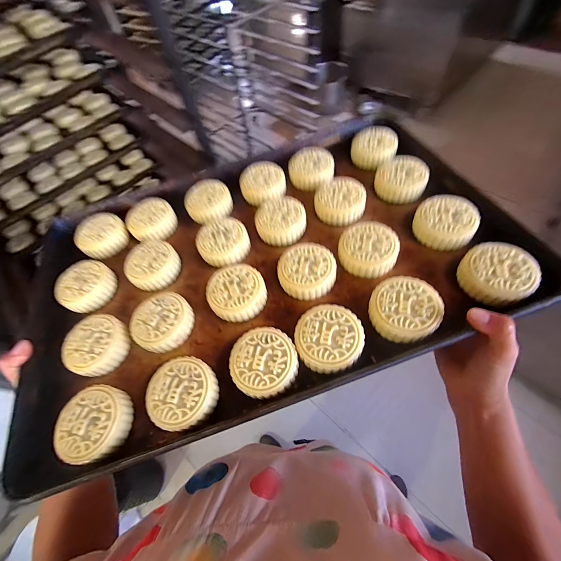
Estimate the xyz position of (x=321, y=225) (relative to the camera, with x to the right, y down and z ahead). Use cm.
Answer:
(6.1, -8.0, 41.3)

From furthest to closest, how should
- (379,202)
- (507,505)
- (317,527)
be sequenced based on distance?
1. (379,202)
2. (507,505)
3. (317,527)

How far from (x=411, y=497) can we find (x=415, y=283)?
1.235 meters

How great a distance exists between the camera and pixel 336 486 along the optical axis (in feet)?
0.883

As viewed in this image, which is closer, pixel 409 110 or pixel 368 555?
pixel 368 555

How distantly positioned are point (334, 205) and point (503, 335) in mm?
248

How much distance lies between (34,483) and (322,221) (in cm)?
44.3

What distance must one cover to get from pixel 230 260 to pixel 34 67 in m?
1.008

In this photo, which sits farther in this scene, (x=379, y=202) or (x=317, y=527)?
(x=379, y=202)

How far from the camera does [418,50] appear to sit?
2160 mm

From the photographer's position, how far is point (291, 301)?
0.346 metres

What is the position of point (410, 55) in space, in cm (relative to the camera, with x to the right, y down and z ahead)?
(99.1, -172.1, 221.4)

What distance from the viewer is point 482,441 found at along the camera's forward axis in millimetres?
290

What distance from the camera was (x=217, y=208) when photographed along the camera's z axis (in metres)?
0.429

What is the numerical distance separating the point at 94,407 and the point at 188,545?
0.511 feet

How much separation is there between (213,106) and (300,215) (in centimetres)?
226.5

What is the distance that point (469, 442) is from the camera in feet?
0.998

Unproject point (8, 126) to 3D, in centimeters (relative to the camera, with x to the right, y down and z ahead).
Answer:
(-73.1, -41.2, 75.5)

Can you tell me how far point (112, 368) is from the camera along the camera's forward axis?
1.044 feet

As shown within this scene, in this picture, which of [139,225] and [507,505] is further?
[139,225]

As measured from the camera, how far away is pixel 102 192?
3.437ft

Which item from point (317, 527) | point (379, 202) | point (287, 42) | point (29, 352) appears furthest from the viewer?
point (287, 42)

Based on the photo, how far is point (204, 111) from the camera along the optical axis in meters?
2.169
